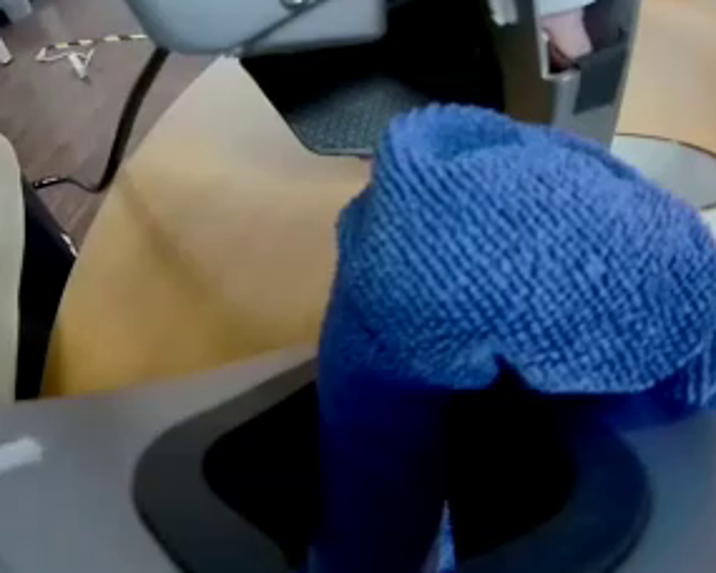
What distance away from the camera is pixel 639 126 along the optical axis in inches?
8.68

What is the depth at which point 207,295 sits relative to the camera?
192 millimetres

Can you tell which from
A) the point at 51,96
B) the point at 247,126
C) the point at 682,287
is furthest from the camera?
the point at 51,96

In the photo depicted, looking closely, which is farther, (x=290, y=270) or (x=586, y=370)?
(x=290, y=270)

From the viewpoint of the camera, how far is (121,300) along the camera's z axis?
0.193 meters

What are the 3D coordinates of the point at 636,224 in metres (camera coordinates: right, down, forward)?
(0.051, -0.008, 0.059)

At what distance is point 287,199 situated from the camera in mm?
211

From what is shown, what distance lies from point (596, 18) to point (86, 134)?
170.7 cm

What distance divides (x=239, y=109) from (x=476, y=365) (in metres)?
0.242

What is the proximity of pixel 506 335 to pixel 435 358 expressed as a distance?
0.047ft

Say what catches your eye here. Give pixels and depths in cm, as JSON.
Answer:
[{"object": "blue cloth", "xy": [531, 250], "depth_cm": 6.2}]

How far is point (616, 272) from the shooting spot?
0.060m

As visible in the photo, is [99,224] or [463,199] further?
[99,224]

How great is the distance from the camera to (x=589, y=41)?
62 mm

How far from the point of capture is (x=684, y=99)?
0.755 feet

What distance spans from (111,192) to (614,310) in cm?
26.5

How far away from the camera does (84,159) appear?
3.954 ft

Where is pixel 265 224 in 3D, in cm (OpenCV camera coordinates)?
(-5.1, -3.2, 20.6)
